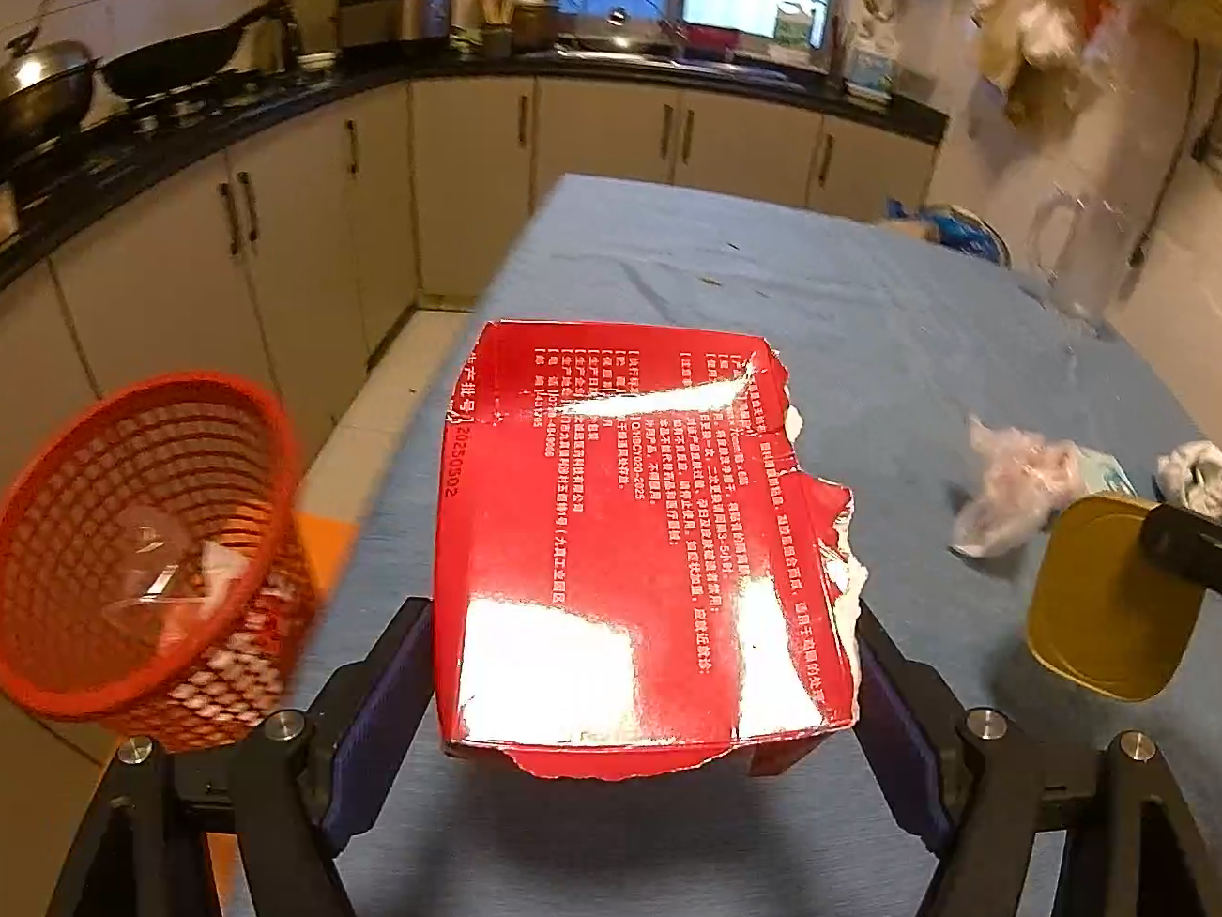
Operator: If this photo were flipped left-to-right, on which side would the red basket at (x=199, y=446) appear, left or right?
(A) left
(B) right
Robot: B
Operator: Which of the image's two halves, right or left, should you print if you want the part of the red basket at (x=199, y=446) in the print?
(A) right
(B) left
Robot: B
